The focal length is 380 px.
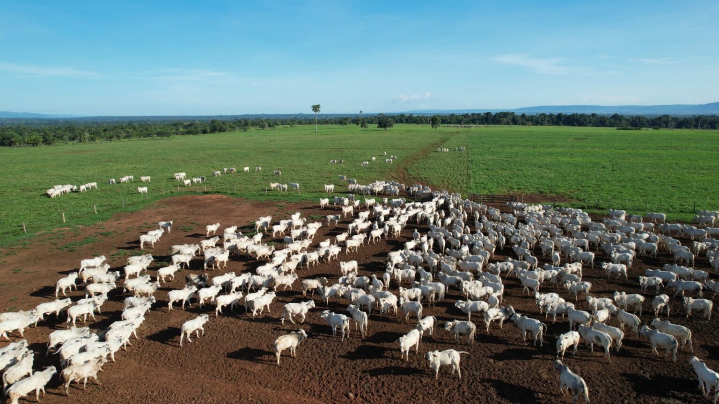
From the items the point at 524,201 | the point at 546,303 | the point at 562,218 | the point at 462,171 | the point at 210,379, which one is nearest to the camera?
the point at 210,379

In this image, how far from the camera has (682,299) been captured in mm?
16938

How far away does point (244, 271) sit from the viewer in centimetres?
2191

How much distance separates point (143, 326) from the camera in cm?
1603

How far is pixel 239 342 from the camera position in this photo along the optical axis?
1472cm

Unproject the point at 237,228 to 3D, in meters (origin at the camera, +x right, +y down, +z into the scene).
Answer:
(-9.80, 2.12, 30.77)

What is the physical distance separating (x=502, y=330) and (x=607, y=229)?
16.1 meters

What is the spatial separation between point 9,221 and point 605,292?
149ft

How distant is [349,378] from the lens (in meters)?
12.7

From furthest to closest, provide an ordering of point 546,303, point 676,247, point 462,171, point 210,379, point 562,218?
1. point 462,171
2. point 562,218
3. point 676,247
4. point 546,303
5. point 210,379

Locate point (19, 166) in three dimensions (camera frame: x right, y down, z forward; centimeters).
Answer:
(-6472, -682, 7325)

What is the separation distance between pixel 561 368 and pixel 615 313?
5605mm

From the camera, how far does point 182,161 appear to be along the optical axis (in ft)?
259

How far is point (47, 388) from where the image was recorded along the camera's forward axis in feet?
40.2

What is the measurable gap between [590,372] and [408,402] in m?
6.30

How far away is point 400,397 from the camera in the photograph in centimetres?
1180

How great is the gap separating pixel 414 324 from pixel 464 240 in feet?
32.7

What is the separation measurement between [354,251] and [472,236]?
7.78m

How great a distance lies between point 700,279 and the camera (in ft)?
63.1

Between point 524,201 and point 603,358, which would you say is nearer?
point 603,358

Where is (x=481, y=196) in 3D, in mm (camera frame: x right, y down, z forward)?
(12909, -570, 40688)

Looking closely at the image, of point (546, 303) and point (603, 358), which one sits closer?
point (603, 358)

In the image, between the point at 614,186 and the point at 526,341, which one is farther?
the point at 614,186
